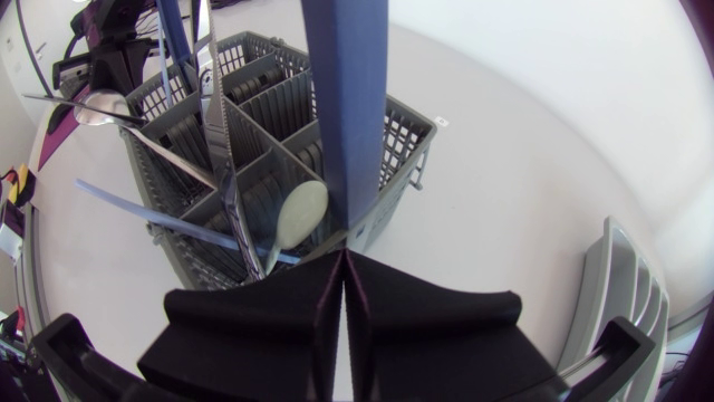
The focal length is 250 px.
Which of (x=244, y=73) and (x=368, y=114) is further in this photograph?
(x=244, y=73)

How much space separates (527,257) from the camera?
0.215 meters

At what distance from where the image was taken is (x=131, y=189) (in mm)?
235

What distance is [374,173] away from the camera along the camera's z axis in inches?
3.76

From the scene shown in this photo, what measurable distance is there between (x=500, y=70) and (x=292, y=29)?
46.3 centimetres

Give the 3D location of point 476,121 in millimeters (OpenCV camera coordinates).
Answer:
(191, -98, 329)

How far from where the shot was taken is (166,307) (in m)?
0.044

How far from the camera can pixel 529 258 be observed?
0.705 feet

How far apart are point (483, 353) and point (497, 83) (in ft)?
1.686

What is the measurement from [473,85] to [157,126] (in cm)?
46.1

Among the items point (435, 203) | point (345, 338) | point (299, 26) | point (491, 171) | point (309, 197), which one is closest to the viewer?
point (309, 197)

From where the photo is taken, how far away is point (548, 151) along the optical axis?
0.311 m

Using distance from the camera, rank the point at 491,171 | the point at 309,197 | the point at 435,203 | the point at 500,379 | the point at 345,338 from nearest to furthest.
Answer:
the point at 500,379 < the point at 309,197 < the point at 345,338 < the point at 435,203 < the point at 491,171

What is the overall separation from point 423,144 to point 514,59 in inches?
18.16

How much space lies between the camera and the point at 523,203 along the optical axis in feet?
0.830

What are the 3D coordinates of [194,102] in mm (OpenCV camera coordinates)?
(-123, -70, 170)

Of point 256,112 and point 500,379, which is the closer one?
point 500,379

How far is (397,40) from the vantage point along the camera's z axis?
0.462 m

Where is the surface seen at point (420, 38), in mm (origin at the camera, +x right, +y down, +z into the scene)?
(164, -336, 483)

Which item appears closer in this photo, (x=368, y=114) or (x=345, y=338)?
(x=368, y=114)

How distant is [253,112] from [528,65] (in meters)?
0.520

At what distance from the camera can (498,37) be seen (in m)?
0.385

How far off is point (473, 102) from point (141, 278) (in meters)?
0.502
